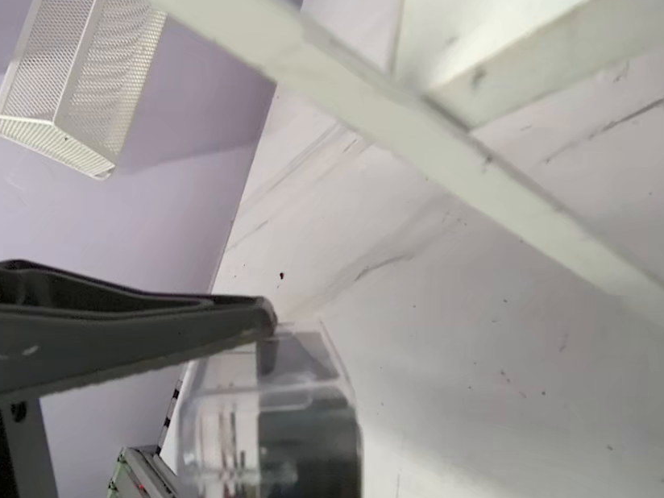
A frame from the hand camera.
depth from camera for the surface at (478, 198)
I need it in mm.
About 104 mm.
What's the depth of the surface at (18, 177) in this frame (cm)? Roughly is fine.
About 50 cm.
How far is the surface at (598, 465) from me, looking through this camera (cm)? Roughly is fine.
About 21 cm.
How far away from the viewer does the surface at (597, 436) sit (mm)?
About 215 mm.
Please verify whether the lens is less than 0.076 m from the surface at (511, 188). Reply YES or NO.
NO.
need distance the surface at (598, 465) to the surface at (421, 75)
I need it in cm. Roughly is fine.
About 18 cm.
